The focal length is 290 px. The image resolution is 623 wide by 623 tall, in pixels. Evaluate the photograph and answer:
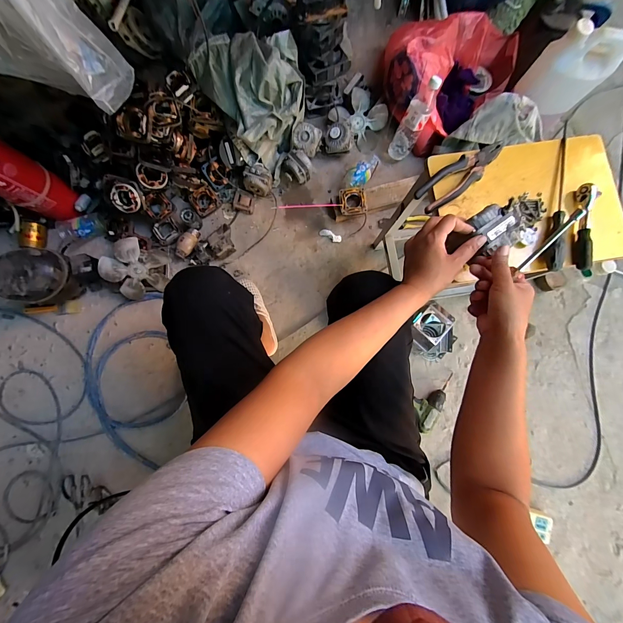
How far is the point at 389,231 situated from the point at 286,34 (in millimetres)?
598

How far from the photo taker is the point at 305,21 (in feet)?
2.46

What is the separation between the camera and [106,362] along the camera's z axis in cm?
89.8

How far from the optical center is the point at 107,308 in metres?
0.91

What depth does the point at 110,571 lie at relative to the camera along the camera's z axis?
14.4cm

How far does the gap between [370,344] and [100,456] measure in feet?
3.18

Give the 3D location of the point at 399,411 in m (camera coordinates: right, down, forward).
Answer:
(0.143, 0.164, 0.471)

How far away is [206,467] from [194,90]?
0.97 meters

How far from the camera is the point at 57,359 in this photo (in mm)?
906

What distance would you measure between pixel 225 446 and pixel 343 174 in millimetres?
940

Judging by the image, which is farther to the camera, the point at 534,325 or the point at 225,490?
the point at 534,325

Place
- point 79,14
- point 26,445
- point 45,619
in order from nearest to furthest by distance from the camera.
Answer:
1. point 45,619
2. point 79,14
3. point 26,445

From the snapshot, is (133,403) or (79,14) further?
(133,403)

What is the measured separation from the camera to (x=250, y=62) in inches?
28.96

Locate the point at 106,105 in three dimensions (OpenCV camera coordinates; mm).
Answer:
(-362, -363, 510)

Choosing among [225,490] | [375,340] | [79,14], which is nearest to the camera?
[225,490]

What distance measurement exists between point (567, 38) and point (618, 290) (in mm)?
730

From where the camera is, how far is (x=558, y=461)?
890 millimetres

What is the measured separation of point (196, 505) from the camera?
18.2cm

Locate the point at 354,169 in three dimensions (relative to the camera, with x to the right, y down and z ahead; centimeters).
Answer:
(13.7, -45.1, 92.0)

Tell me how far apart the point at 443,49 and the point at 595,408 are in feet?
3.81

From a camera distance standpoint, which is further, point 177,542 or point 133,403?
point 133,403

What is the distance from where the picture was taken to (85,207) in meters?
0.91
